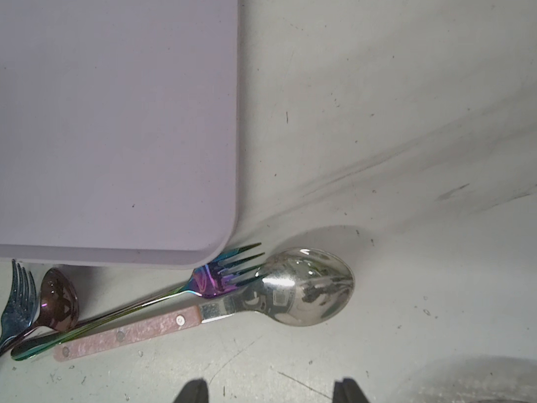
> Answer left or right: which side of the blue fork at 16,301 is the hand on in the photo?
Right
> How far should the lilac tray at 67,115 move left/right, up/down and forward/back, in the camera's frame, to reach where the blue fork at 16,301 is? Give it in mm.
37 millimeters to the left, then 123 millimeters down, then 2 millimeters forward
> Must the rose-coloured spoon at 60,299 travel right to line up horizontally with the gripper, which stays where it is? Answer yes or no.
Yes
